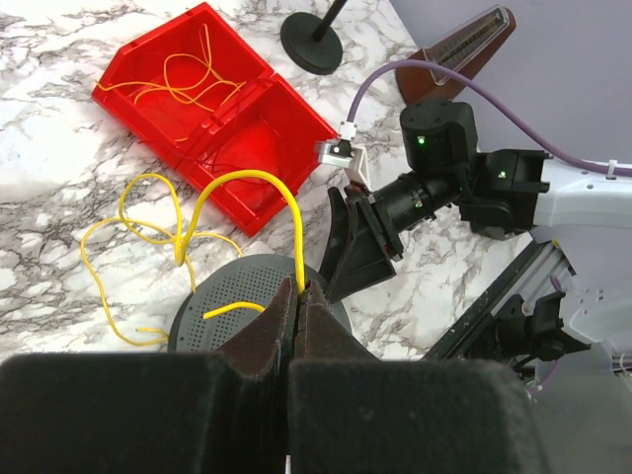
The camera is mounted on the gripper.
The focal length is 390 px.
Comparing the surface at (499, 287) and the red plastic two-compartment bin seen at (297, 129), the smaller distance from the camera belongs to the red plastic two-compartment bin seen at (297, 129).
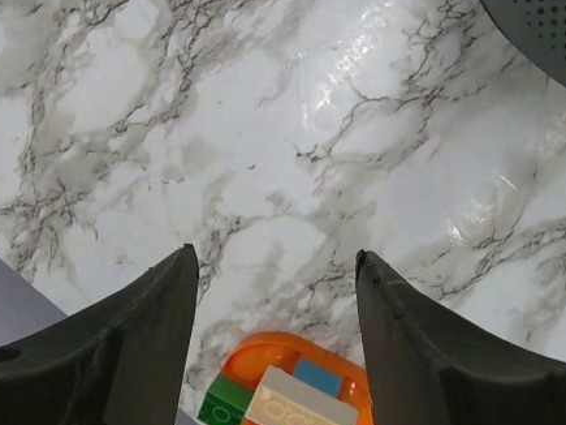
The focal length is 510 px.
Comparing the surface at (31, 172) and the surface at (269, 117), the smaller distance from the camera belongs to the surface at (269, 117).
